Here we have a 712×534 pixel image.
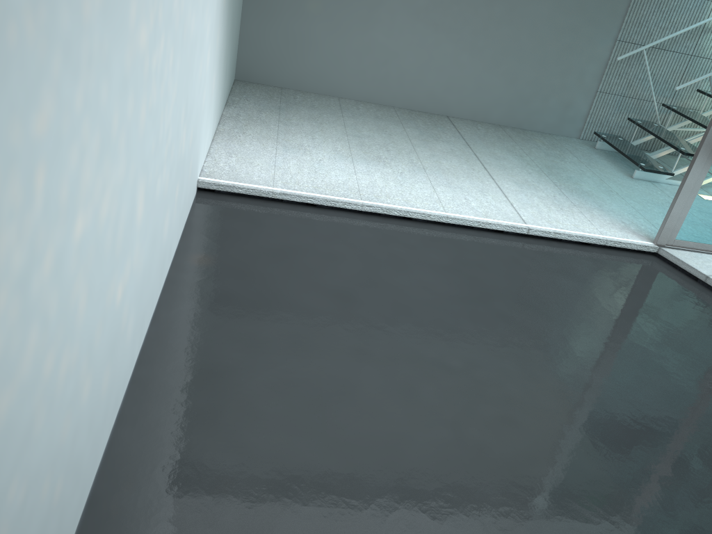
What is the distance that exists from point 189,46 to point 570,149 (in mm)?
3507

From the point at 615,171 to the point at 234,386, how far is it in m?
3.61

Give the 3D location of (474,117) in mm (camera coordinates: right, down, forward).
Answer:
(959, -1040, 4987)

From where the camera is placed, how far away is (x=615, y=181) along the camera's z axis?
4254 mm

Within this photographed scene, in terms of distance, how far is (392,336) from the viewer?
87.1 inches

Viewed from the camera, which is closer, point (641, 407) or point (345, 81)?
point (641, 407)

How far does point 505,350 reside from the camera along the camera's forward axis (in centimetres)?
228

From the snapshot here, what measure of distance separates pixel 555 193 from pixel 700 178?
82 cm

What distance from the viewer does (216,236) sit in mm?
2612

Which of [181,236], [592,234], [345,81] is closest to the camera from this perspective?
[181,236]

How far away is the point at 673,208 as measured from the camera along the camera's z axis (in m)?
3.24

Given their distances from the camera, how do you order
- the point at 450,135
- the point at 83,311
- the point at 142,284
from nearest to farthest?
1. the point at 83,311
2. the point at 142,284
3. the point at 450,135

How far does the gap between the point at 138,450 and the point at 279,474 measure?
1.18 feet

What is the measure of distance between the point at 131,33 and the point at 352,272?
149cm

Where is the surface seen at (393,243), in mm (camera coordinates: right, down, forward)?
(177, -12, 2882)

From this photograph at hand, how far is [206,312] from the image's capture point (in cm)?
212

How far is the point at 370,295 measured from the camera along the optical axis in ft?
7.98

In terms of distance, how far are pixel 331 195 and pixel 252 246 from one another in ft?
2.09

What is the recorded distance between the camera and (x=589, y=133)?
16.8 ft

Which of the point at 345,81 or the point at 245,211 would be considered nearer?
the point at 245,211

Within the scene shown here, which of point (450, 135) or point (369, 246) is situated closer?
point (369, 246)

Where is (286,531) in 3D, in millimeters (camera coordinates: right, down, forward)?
(-161, 667, 1438)

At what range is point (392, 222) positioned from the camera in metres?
3.08
